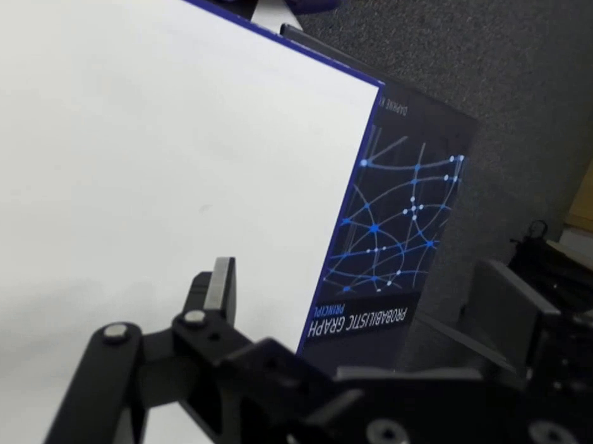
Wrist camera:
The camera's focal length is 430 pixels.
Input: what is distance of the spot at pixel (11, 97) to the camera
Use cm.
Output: The spot at pixel (11, 97) sits about 13.5 cm away.
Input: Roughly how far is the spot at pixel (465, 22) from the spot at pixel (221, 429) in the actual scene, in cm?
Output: They're about 188.9 cm apart.
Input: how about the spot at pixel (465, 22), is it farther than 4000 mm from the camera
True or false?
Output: False
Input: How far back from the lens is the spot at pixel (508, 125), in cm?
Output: The camera is 219.8 cm from the spot at pixel (508, 125).
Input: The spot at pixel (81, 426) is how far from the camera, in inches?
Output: Roughly 2.9 in from the viewpoint.
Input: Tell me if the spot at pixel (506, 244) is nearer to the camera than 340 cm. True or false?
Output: True
